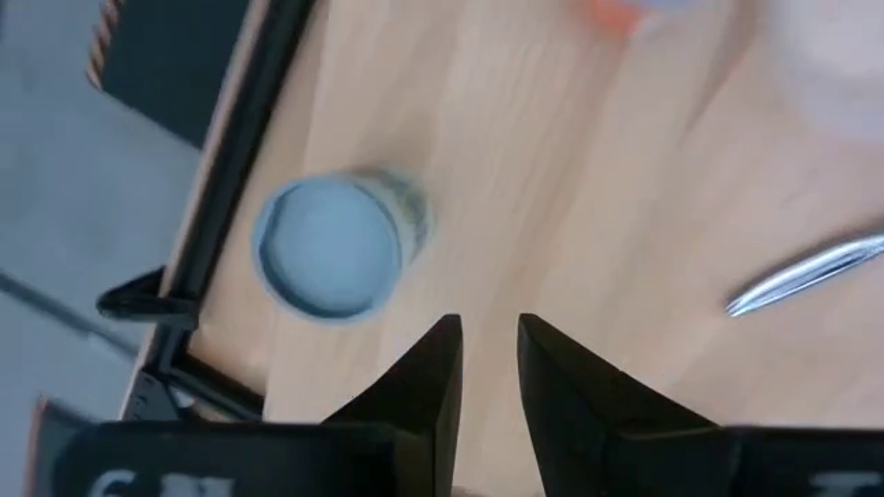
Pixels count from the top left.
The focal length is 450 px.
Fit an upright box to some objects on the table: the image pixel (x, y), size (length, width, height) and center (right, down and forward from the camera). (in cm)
1. white round container: [334, 247], [6.1, 6.1, 8.3], [-4.1, -0.8, 22.3] cm

